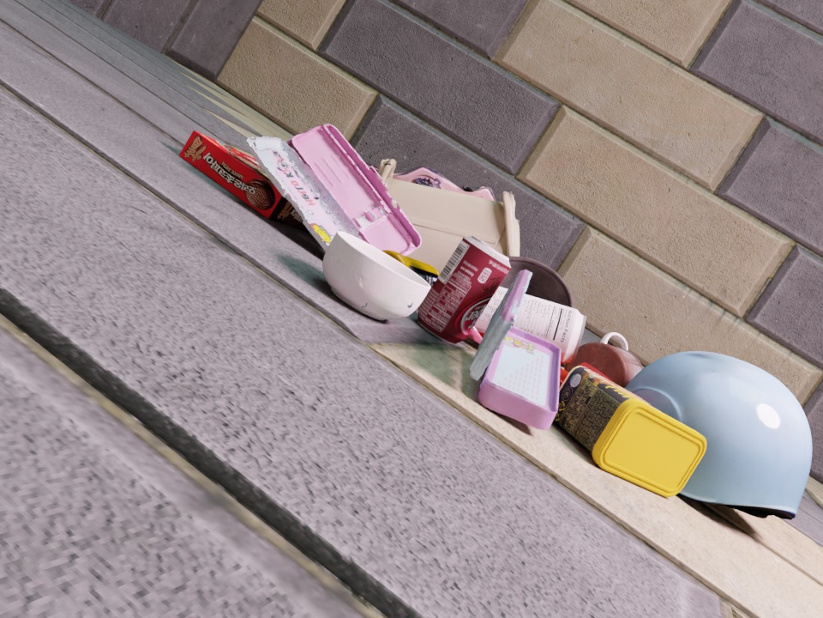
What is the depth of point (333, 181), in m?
0.915
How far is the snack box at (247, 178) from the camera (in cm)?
99.8
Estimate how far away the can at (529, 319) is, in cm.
95.8
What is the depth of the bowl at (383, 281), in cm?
76.1
